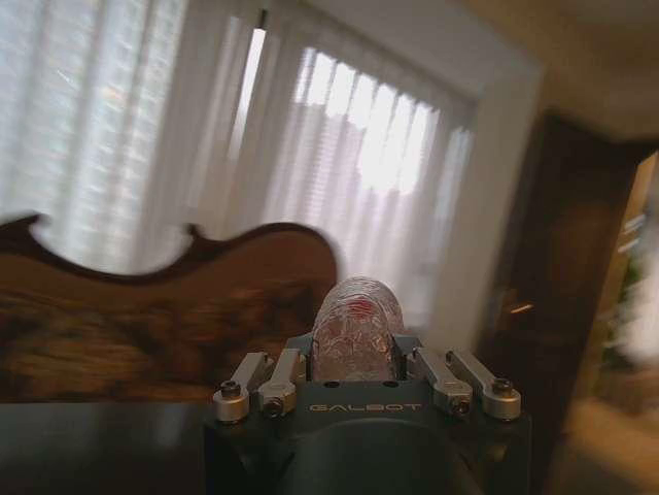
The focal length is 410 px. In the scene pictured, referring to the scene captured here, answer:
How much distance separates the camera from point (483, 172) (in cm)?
234.0

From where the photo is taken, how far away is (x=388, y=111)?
2570 millimetres

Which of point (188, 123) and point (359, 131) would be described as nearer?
point (188, 123)

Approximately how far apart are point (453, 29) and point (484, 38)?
16.2 centimetres

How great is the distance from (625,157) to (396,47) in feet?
4.716

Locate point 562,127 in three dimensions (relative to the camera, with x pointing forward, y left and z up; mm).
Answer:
(2199, -1255, 676)

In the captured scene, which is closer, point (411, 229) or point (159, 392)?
point (159, 392)

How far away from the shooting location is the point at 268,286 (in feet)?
5.392

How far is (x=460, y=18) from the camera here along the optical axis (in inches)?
74.88

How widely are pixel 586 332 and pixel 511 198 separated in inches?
36.32

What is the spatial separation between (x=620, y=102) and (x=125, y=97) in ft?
8.979

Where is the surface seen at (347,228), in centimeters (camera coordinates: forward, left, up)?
(255.2, -9.5, 14.5)

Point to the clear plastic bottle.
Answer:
[355, 324]

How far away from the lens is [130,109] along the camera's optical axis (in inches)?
72.09

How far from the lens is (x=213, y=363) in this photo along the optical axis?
1.396 metres

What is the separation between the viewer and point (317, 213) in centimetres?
242.8

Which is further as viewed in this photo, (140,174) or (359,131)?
(359,131)

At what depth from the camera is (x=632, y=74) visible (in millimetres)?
2319
